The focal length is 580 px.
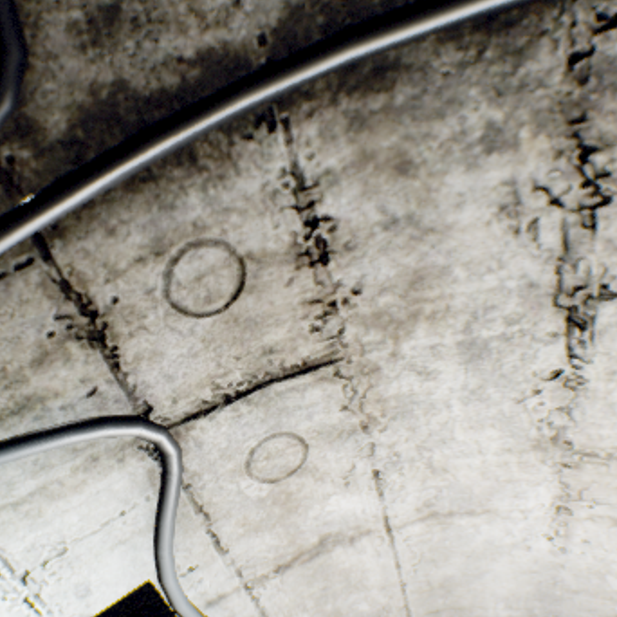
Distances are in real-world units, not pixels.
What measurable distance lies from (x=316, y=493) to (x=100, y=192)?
0.72 meters

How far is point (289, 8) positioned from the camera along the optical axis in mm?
671

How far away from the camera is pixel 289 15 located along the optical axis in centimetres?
67

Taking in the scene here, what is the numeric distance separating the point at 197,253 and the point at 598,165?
1.62 feet

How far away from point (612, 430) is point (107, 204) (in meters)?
0.86

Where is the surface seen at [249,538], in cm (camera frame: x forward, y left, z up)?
(109, 12, -45)

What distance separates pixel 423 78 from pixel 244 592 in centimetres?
100

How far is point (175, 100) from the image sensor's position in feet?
2.25

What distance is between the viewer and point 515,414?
1033 mm

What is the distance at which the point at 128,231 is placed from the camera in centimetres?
73

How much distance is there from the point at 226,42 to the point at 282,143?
0.13 meters

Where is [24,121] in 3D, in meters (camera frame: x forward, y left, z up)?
(0.62, 0.32, 0.21)

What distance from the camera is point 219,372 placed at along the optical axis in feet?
2.90

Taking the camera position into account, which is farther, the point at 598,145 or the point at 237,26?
the point at 598,145

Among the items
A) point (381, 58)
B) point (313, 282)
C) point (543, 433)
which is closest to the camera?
point (381, 58)

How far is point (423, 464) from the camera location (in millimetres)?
1117

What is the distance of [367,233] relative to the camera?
2.74 feet

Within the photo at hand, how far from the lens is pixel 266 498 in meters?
1.05

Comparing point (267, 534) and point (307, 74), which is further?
point (267, 534)

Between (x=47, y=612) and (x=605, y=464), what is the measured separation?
100 centimetres

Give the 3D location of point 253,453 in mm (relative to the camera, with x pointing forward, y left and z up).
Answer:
(991, 101, -257)

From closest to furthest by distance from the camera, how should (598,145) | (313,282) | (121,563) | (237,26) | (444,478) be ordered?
(237,26)
(598,145)
(313,282)
(121,563)
(444,478)

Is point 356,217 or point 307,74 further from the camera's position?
point 356,217
